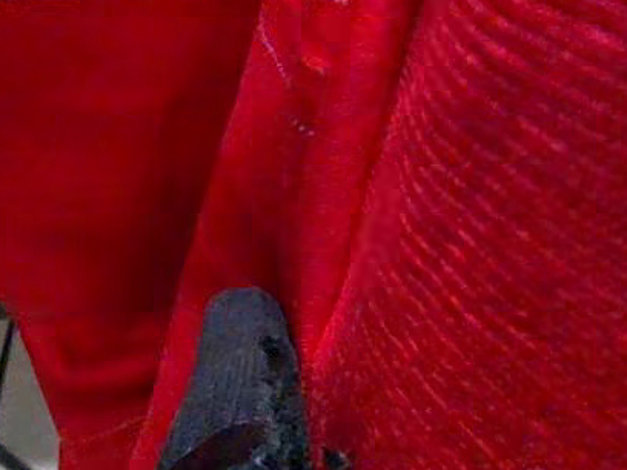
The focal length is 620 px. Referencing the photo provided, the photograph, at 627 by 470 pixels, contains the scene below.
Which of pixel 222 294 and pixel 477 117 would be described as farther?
pixel 222 294

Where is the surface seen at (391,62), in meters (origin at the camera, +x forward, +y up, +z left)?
(0.072, 0.019, -0.008)

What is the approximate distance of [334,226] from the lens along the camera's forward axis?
0.281ft

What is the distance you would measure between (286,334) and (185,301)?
42 mm

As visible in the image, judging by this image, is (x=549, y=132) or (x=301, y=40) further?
(x=301, y=40)

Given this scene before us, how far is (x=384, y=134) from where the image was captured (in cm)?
7.2

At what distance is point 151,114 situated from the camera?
0.111 metres

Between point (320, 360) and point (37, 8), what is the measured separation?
0.073m

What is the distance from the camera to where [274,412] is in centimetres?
6.4

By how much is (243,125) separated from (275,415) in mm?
50

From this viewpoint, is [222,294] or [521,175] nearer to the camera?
[521,175]

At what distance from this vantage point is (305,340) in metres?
0.079

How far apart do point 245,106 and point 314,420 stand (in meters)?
0.050

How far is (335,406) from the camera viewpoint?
0.224 ft

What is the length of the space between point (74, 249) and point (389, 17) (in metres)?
0.087

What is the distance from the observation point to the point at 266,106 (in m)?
0.093

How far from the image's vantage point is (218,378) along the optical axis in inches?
2.74

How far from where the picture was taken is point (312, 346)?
0.076 m

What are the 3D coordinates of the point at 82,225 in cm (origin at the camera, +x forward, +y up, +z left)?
(12.2, 0.2, 4.7)

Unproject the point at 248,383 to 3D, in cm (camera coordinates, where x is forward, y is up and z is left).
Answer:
(6.7, -1.6, 0.7)
